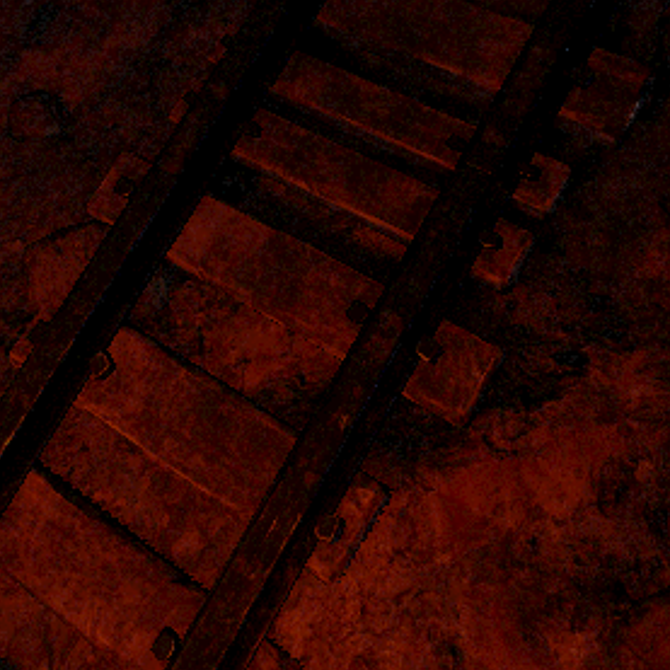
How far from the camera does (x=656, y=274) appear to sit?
184 centimetres

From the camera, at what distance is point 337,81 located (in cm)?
198

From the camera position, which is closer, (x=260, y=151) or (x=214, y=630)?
(x=214, y=630)

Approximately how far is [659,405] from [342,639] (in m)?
0.87

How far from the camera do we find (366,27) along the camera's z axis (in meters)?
1.99

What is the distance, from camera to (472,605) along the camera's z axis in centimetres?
168

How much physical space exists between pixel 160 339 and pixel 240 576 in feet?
2.28

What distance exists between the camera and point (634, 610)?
5.09 ft

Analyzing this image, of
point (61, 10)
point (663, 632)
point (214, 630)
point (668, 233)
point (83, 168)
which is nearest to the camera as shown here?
point (663, 632)

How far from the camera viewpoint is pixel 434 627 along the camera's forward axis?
1670mm

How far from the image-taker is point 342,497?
176 cm

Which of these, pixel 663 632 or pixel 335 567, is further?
pixel 335 567

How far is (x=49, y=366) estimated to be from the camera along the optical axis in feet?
6.35

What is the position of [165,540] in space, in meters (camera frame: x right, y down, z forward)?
(-0.40, 0.47, 1.91)

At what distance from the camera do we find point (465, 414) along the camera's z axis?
5.69 feet

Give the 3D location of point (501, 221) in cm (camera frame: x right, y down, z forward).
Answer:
(40, -27, 179)

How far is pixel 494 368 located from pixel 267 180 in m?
0.90

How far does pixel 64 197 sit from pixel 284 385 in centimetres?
98

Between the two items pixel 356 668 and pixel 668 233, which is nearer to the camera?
pixel 356 668

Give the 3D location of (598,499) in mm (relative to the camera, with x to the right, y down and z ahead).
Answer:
(564, 342, 1668)

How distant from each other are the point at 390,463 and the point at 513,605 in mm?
401

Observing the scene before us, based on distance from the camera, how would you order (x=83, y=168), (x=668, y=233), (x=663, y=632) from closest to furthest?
(x=663, y=632), (x=668, y=233), (x=83, y=168)

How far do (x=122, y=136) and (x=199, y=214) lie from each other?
581 millimetres
